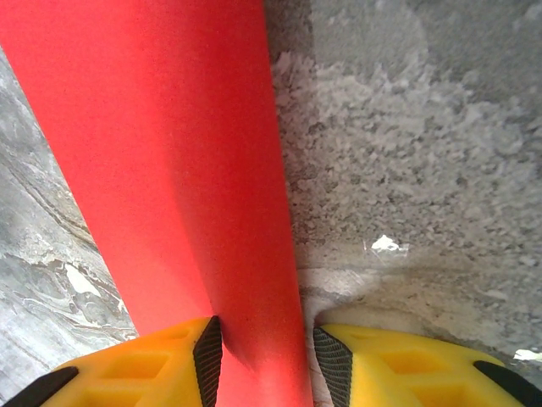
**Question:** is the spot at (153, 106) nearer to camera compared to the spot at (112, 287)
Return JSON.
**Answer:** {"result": true}

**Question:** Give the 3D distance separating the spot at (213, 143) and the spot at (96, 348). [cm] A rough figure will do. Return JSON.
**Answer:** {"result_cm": 18}

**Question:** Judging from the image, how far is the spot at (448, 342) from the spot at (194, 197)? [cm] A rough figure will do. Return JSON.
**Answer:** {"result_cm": 7}

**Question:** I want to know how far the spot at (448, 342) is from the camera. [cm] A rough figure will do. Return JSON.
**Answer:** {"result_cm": 7}

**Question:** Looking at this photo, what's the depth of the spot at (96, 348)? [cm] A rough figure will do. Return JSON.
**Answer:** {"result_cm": 19}

